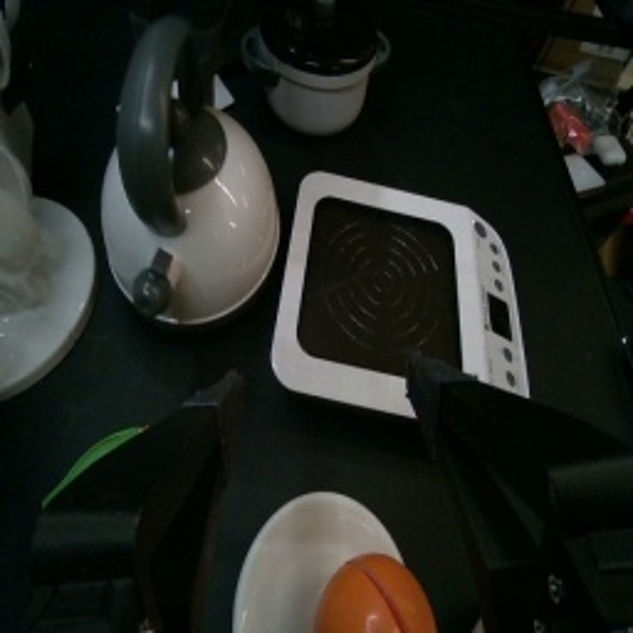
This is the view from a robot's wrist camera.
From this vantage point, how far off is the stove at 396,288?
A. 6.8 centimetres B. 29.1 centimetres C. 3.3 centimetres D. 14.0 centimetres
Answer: B
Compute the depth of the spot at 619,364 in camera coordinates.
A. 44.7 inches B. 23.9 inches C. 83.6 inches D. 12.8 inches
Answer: D
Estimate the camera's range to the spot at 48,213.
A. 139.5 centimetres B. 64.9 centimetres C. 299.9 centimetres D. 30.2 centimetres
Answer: D
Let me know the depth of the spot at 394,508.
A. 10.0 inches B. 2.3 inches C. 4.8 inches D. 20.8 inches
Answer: A
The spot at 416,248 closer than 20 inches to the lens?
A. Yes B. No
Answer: A
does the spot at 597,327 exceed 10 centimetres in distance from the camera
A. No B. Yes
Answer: B
